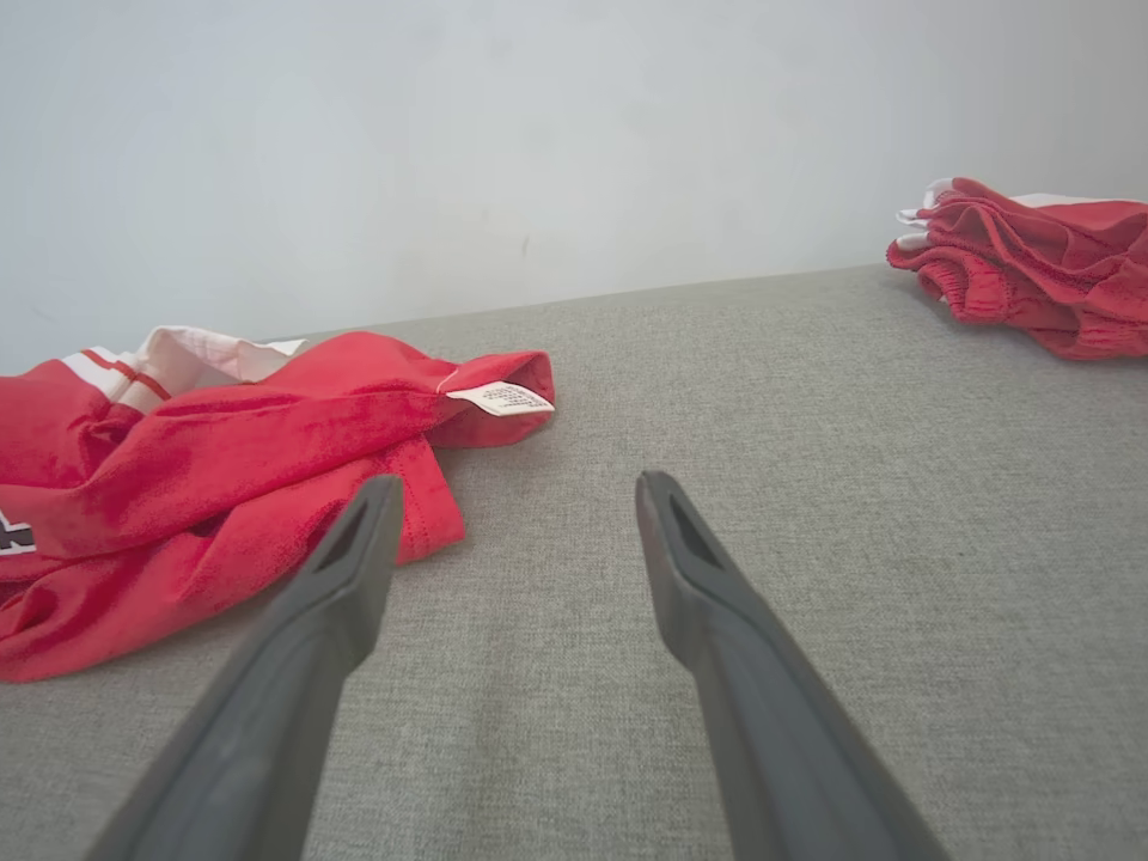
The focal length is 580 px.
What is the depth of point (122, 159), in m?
0.549
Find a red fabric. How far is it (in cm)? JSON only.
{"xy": [1110, 276], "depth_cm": 22.5}
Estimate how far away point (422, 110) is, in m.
0.498
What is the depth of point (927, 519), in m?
0.191
